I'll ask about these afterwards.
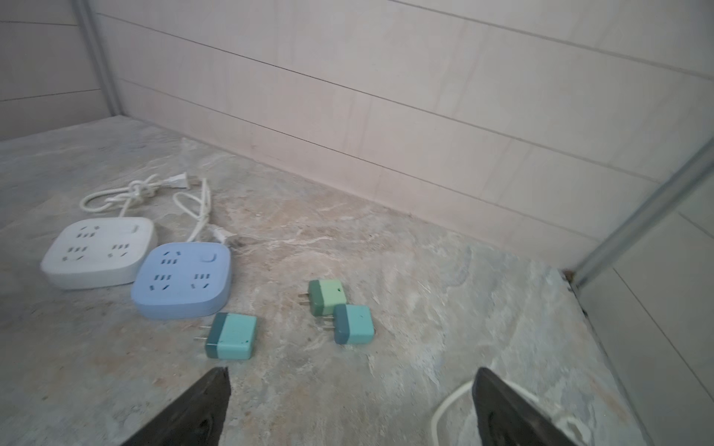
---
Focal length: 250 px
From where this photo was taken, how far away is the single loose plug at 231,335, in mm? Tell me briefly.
Roughly 269 millimeters from the viewpoint.
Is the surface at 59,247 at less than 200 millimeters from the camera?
No.
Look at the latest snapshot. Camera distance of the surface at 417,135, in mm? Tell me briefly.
Roughly 510 millimeters from the viewpoint.
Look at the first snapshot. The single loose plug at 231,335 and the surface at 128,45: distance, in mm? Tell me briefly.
I'd say 733 millimeters.
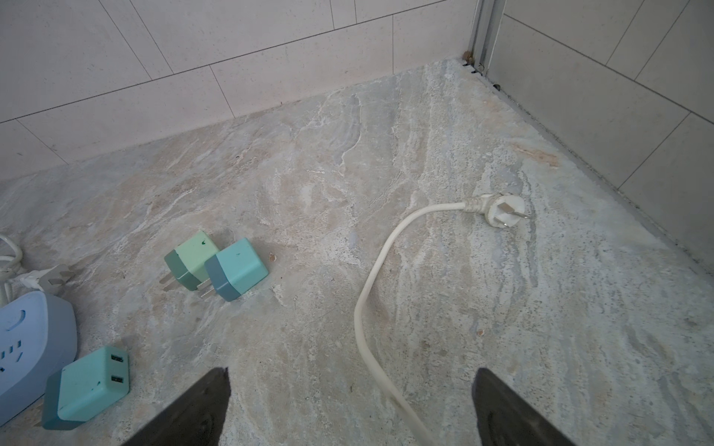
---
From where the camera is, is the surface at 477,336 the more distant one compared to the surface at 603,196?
No.
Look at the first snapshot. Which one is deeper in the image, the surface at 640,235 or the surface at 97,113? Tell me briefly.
The surface at 97,113 is more distant.
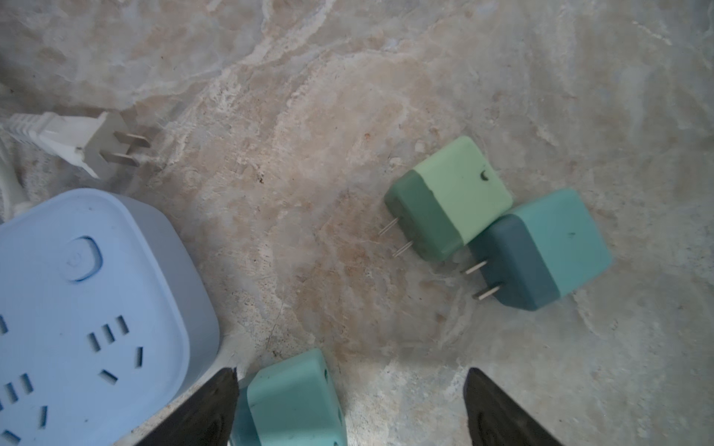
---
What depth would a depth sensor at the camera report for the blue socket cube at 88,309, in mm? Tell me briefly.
It's about 103 millimeters away.
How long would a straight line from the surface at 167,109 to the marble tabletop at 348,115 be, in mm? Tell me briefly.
It comes to 103 millimeters.
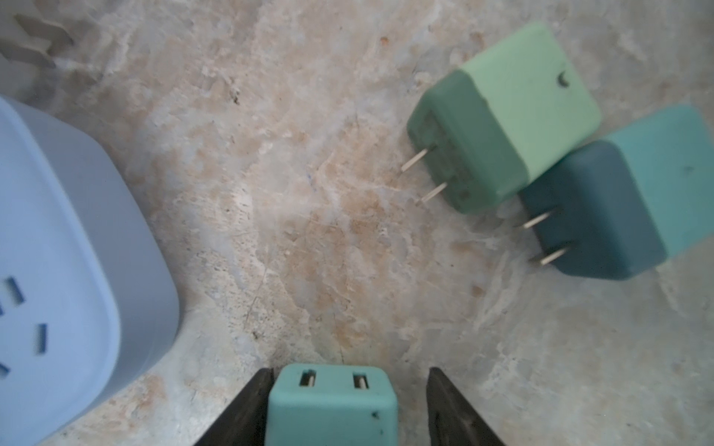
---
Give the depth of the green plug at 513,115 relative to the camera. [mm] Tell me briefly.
The green plug at 513,115 sits about 75 millimeters away.
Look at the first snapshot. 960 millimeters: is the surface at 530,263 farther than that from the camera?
No.
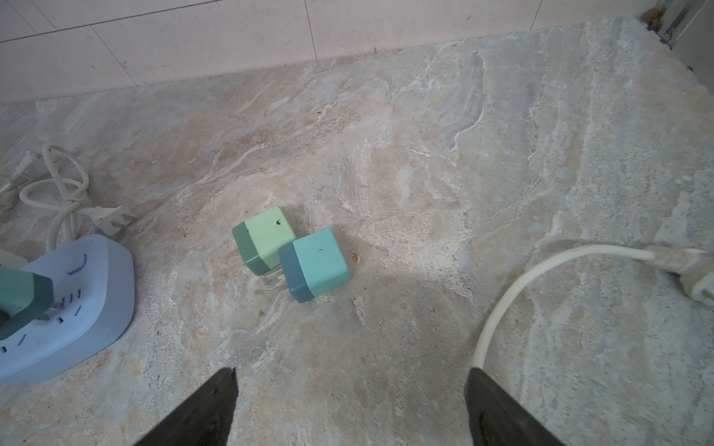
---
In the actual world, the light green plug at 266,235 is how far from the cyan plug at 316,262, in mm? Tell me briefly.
Looks like 51 millimeters.
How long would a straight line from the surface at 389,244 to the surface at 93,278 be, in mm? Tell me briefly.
Around 247 millimeters.
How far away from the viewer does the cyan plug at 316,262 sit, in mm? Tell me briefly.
The camera is 187 millimeters from the cyan plug at 316,262.
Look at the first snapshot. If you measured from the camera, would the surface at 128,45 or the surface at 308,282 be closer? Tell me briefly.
It looks like the surface at 308,282 is nearer.
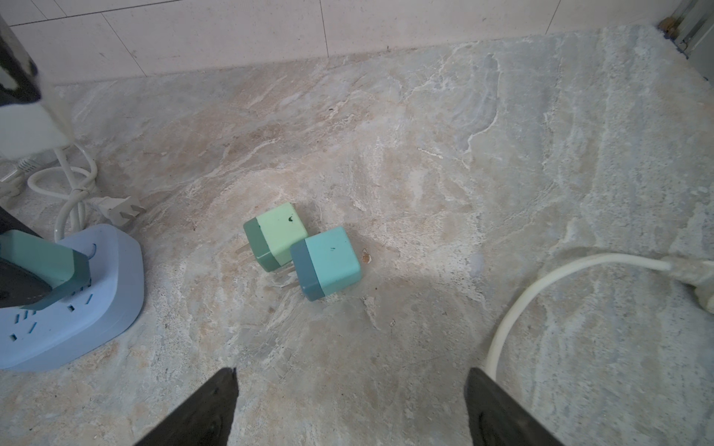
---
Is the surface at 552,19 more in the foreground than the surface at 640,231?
No.
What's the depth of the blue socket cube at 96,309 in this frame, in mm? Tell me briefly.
Approximately 189 millimeters.
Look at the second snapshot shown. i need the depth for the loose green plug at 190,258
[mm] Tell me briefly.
The depth is 248 millimeters.
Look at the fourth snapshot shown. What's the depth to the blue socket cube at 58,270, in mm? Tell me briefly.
Close to 68 millimeters.
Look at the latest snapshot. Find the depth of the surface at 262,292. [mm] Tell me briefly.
About 211 millimeters.
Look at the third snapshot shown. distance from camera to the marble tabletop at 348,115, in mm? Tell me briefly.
Estimated at 144 millimeters.
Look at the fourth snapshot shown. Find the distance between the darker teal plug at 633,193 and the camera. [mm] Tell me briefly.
About 75 millimeters.
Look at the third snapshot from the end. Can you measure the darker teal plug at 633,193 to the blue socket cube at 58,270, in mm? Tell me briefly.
Somewhere around 167 millimeters.
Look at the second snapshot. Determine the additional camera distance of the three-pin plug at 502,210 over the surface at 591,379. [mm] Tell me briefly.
56 millimeters.
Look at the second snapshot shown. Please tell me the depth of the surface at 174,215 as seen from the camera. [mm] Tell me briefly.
I'd estimate 328 millimeters.
